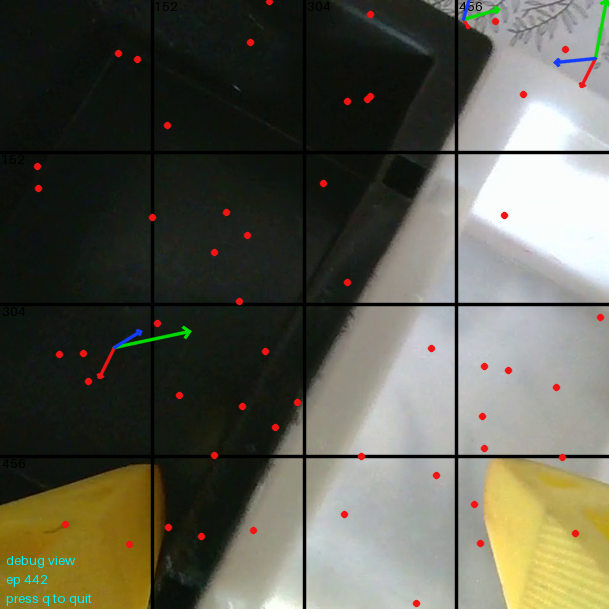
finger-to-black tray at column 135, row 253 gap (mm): 111
